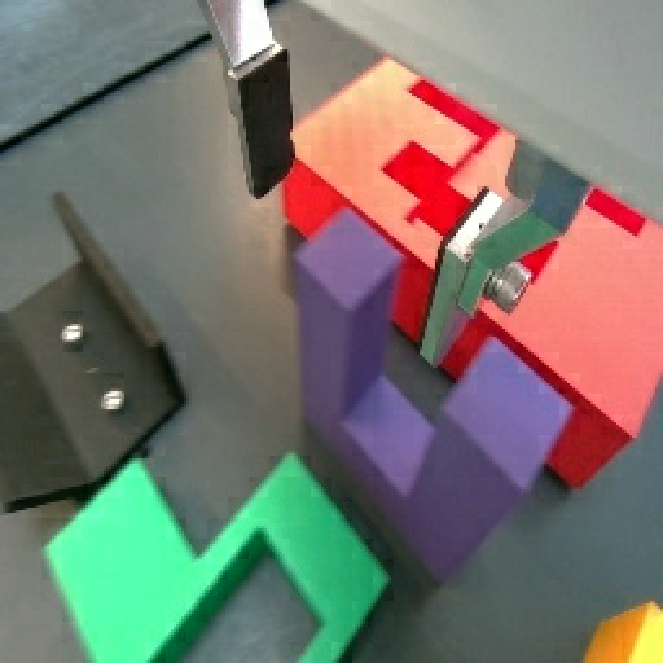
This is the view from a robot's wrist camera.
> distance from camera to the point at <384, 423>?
It's about 7.7 in away.
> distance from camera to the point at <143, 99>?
It's about 15.0 in away.
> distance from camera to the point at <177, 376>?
It's about 8.7 in away.
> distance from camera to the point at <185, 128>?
It's about 14.2 in away.
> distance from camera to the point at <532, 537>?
It's about 8.1 in away.
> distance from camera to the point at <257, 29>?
It's about 4.7 in away.
